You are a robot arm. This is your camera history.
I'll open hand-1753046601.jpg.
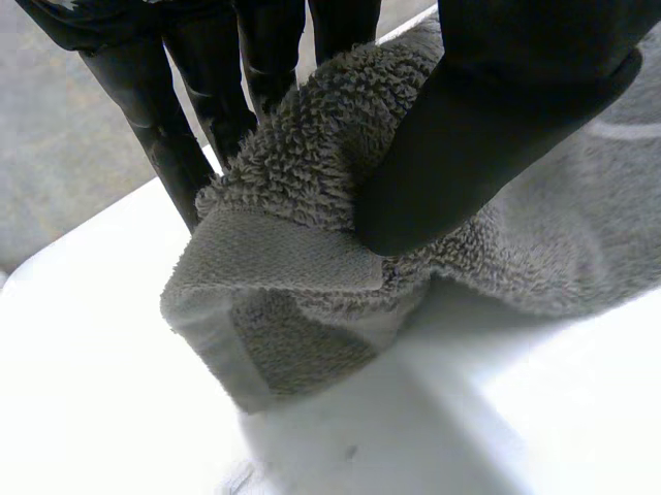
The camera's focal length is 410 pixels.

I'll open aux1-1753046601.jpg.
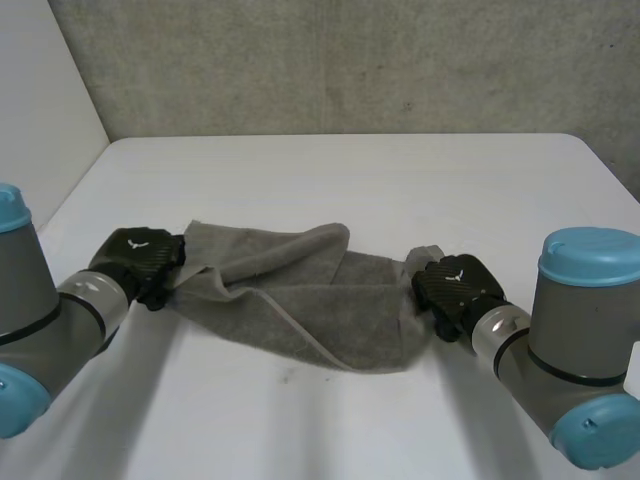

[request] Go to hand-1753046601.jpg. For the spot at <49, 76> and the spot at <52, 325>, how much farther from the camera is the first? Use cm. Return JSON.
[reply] {"value_cm": 13.9}
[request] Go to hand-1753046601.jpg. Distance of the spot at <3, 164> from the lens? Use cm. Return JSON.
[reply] {"value_cm": 55.9}
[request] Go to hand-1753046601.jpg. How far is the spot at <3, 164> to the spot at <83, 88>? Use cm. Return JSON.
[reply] {"value_cm": 15.3}
